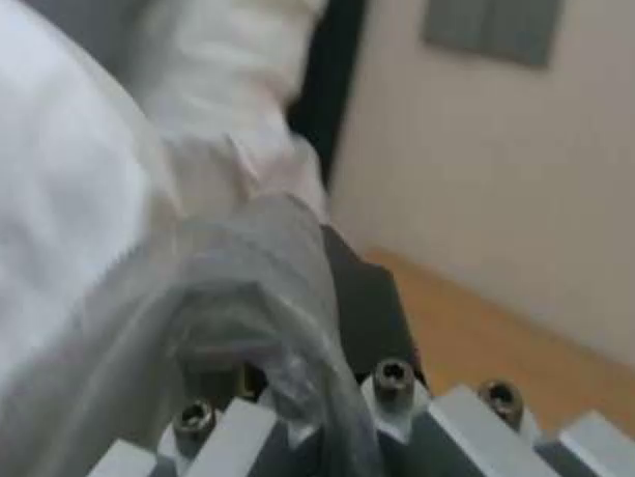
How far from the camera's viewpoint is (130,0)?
0.532 m

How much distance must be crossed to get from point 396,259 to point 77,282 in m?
0.559

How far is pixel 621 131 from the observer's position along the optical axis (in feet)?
2.046

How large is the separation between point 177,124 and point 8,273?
1.123 ft

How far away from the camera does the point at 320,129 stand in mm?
790

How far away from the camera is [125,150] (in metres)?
0.257

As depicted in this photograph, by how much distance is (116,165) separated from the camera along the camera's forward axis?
253 mm

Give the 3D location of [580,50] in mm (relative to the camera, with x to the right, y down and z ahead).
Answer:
(325, -175, 637)

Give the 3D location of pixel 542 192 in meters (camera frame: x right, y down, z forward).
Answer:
(0.291, -0.046, 0.673)

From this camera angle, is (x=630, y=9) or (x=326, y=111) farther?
(x=326, y=111)

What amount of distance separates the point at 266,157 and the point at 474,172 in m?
0.299

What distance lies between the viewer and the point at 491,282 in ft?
2.345

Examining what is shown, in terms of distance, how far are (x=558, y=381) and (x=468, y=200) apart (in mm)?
236

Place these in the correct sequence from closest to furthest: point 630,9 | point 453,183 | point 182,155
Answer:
point 182,155, point 630,9, point 453,183

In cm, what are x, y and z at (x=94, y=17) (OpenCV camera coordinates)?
(-21.9, -16.3, 47.5)

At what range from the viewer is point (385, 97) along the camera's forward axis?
772 millimetres

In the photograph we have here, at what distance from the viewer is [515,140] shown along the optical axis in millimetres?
684

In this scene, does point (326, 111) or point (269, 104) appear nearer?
point (269, 104)

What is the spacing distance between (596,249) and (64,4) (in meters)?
0.637

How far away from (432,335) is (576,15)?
0.358 metres

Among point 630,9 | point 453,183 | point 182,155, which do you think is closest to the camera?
point 182,155

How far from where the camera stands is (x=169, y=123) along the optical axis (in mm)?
573
